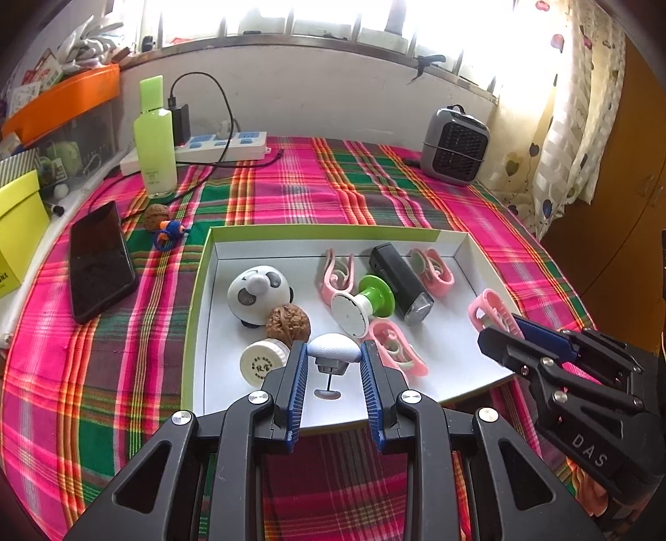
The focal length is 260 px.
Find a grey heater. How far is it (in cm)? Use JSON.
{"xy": [456, 140], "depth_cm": 34.0}
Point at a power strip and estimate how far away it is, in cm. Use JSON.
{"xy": [248, 145], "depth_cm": 32.4}
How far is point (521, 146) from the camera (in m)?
0.49
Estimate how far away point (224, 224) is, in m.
0.23
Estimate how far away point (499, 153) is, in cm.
53.6
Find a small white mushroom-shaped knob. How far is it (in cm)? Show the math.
Position in the image: (336, 346)
Endpoints: (308, 342), (360, 351)
Size in the image = √((360 - 308)² + (351 - 342)²) = 53 px
Real size ≈ 2.3 cm
Depth = focal length × real size / size in the image = 260 × 2.3 / 53 = 11.3 cm
